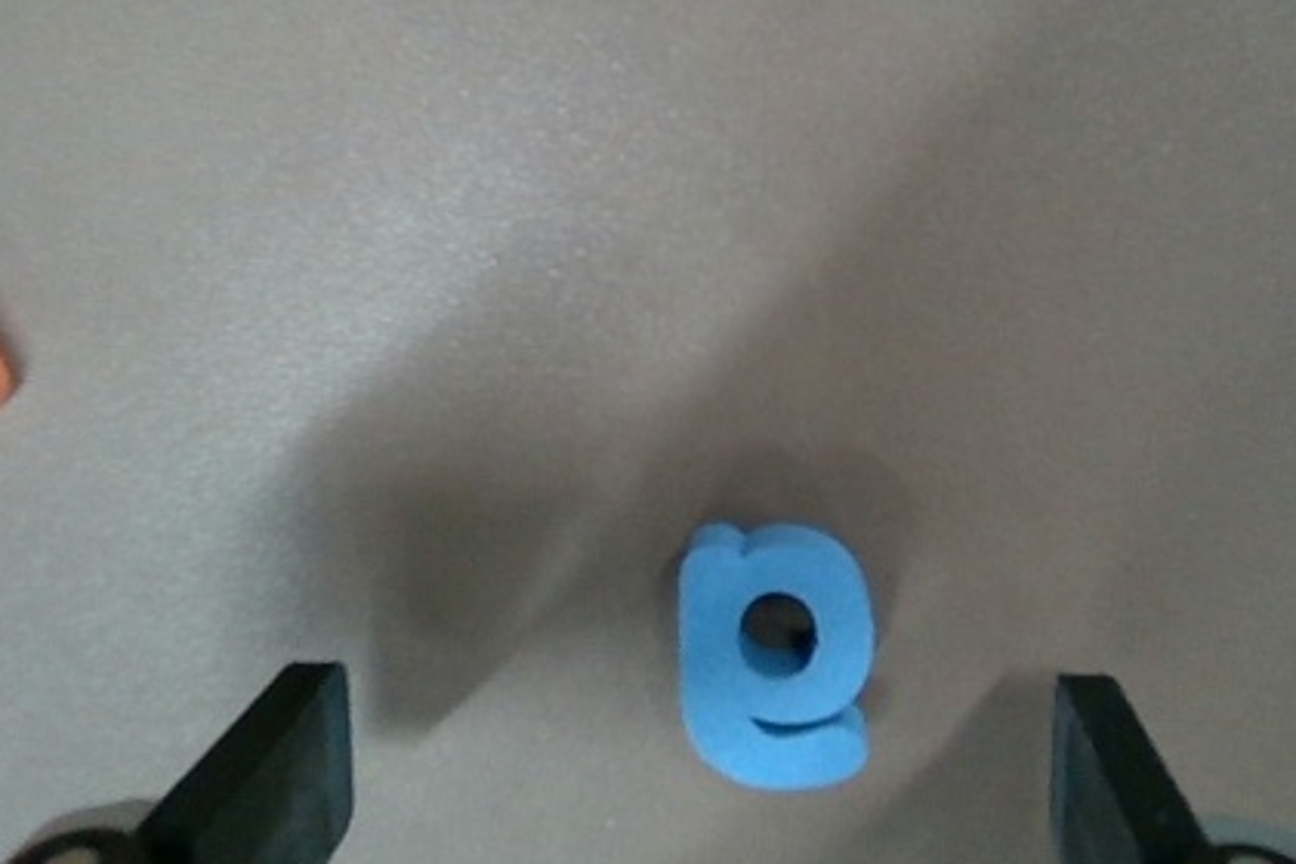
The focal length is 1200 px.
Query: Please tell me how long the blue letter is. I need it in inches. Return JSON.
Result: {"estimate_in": 1.3}
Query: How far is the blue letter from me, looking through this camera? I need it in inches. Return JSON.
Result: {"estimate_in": 5.8}
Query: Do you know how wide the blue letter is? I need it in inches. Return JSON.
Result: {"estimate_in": 0.9}
